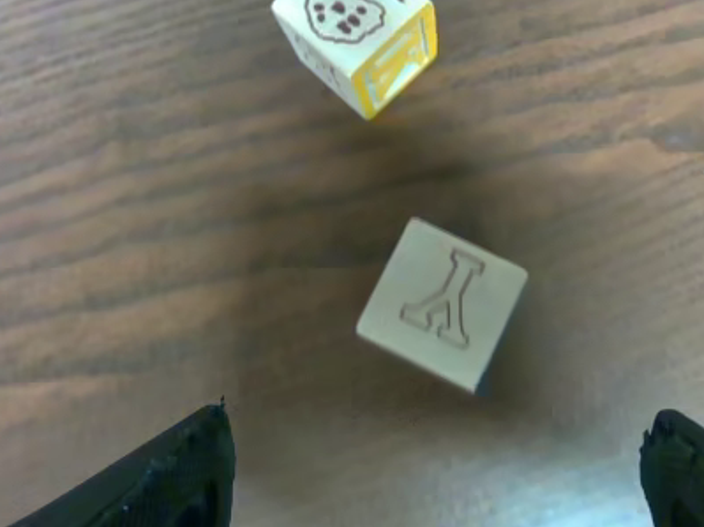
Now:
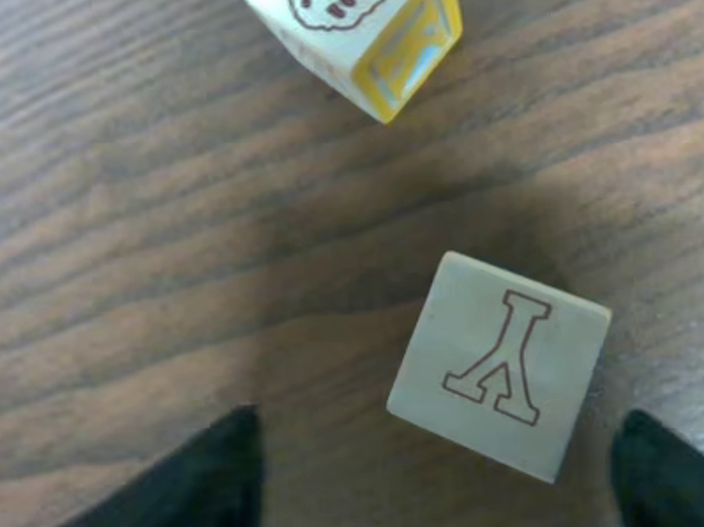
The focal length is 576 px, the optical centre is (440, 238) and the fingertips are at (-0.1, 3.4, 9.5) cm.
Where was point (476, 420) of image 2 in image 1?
[423, 342]
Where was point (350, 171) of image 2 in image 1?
[334, 154]
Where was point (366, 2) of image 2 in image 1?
[367, 24]
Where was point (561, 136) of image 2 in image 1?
[505, 146]
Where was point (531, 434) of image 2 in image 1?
[462, 355]
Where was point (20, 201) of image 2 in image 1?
[39, 148]
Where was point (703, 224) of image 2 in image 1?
[603, 224]
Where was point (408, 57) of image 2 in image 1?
[394, 69]
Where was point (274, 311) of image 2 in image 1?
[261, 260]
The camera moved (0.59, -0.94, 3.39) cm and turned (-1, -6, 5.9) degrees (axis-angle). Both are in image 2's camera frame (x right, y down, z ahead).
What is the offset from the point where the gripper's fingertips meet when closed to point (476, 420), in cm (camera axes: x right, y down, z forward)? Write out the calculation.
In image 1: (423, 342)
Lens distortion: small
Corrected for the turn = (423, 342) rotated by (1, 6, -5.9) degrees = (494, 330)
Parallax in y = 330 - 420 = -90 px
Pixels from centre = 330 - 238 = 92 px
Depth = (focal length × move down - pixels from centre × move ahead) / parallax = (576 × (-0.94) - 92 × 3.39) / (-90) = (-541.44 - 311.88) / (-90) = -853.32 / (-90) = 9.5 cm
Right of the camera = (x - centre x) × depth / focal length = (476 - 440) × 9.5 / 576 = 0.6 cm
Down from the camera = (y - centre y) × depth / focal length = (420 - 238) × 9.5 / 576 = 3.0 cm
From the fingertips = (right, down, depth) - fingertips = (0.6, 3.0, 9.5) - (-0.1, 3.4, 9.5) = (0.7, -0.4, 0.0) cm
Is that point where the fingertips would close? yes
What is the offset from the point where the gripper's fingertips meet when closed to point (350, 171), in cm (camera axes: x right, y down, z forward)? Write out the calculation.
In image 1: (334, 154)
Lens distortion: small
Corrected for the turn = (334, 154) rotated by (1, 6, -5.9) degrees = (387, 153)
Parallax in x = 387 - 350 = 37 px
Pixels from centre = 387 - 440 = -53 px
Depth = (focal length × move right - pixels from centre × move ahead) / parallax = (576 × 0.59 - (-53) × 3.39) / 37 = (339.84 - (-179.67)) / 37 = 519.51 / 37 = 14.0 cm
Right of the camera = (x - centre x) × depth / focal length = (350 - 440) × 14.0 / 576 = -2.2 cm
Down from the camera = (y - centre y) × depth / focal length = (171 - 238) × 14.0 / 576 = -1.6 cm
From the fingertips = (right, down, depth) - fingertips = (-2.2, -1.6, 14.0) - (-0.1, 3.4, 9.5) = (-2.1, -5.0, 4.5) cm
Is that point where the fingertips would close? no
